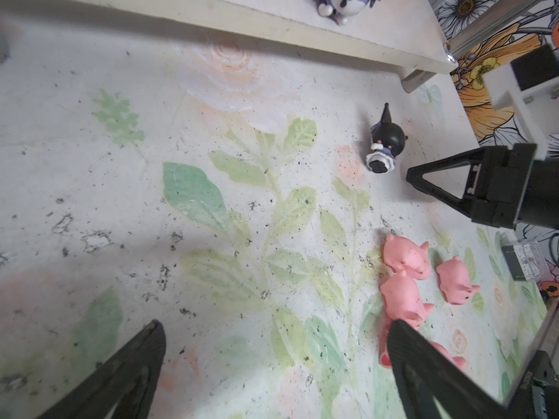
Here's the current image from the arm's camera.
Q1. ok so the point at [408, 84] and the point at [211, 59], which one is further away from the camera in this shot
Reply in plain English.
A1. The point at [408, 84] is farther.

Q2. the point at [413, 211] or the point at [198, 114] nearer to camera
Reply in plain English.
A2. Should be the point at [198, 114].

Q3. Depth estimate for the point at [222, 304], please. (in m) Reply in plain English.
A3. It's roughly 0.144 m from the lens.

